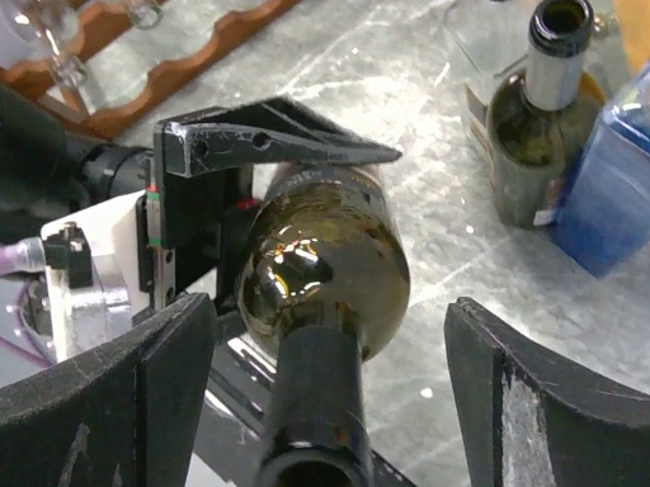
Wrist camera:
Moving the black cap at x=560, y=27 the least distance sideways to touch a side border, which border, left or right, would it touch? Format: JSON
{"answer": "right"}
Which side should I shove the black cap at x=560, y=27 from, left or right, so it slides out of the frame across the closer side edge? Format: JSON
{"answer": "left"}
